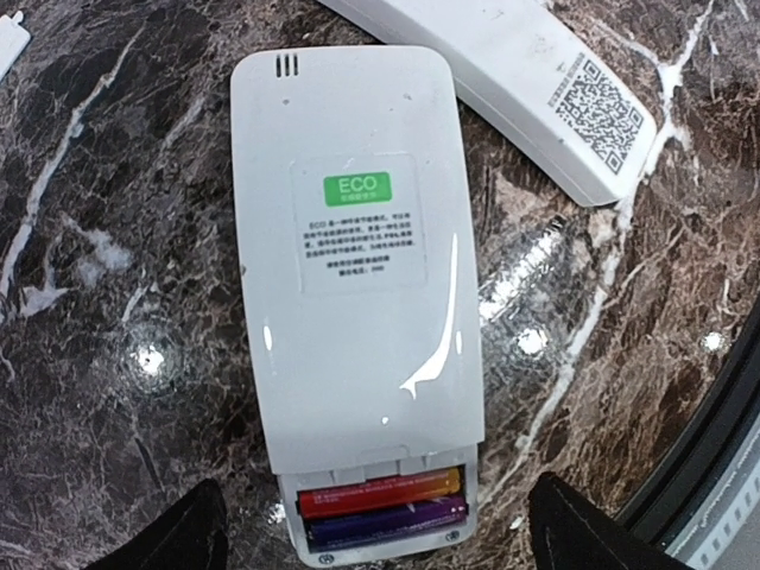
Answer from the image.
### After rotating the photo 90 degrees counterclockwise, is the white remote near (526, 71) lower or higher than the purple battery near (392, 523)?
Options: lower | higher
higher

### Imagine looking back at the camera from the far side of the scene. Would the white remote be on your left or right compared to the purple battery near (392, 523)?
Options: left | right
left

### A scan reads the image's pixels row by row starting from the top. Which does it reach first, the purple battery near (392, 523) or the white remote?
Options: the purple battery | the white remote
the white remote

